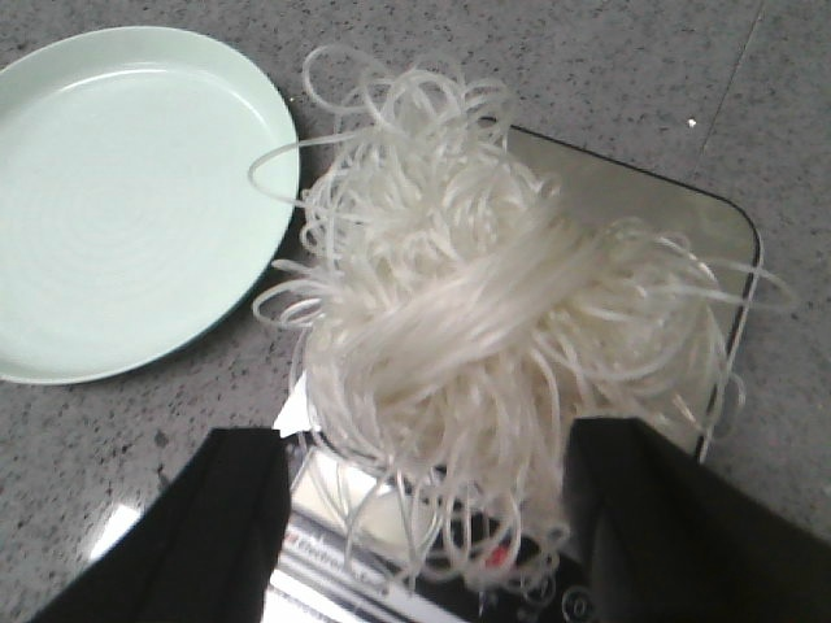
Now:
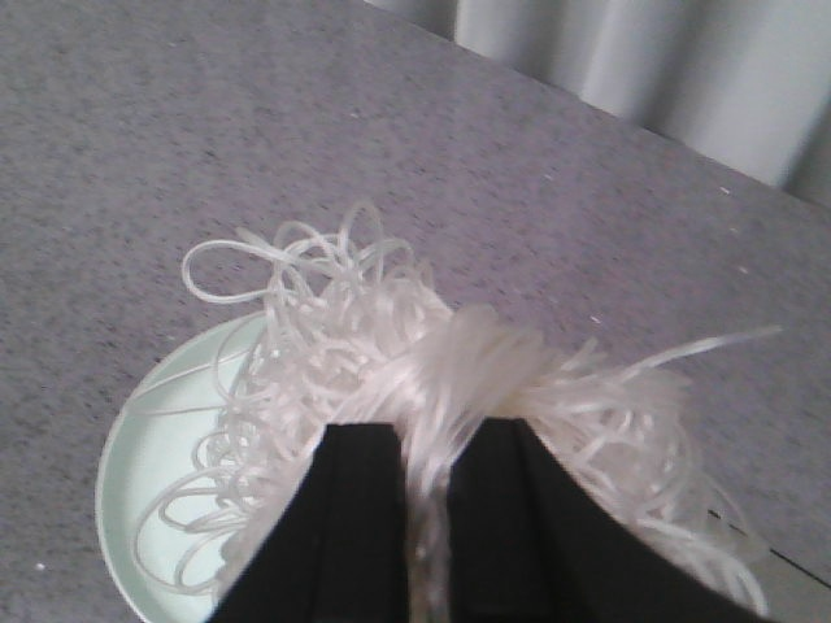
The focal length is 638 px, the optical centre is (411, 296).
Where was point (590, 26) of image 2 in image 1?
out of view
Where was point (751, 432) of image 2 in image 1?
[624, 66]
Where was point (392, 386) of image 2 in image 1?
moved
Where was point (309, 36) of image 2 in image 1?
out of view
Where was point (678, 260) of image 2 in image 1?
out of view
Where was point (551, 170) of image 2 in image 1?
out of view
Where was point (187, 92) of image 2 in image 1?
out of view
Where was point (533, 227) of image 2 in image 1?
out of view
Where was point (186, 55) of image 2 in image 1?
out of view
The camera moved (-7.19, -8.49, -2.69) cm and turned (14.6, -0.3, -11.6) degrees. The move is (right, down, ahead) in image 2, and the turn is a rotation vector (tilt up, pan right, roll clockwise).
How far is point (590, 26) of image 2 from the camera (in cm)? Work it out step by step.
Match in image 1: out of view, so can't triangulate
Estimated depth ≈ 51.9 cm
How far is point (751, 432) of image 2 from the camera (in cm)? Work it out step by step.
Match in image 1: (624, 66)
Lens distortion: small
Corrected for the turn = (624, 66) rotated by (-14.6, 0.3, 11.6) degrees = (642, 281)
Disparity in y = 281 - 432 = -151 px
Pixels from centre = 281 - 296 = -15 px
Depth = (focal length · move down - pixels from centre · move ahead) / disparity = (638 · (-8.49) - (-15) · (-2.69)) / (-151) = (-5416.62 - 40.35) / (-151) = -5456.97 / (-151) = 36.1 cm
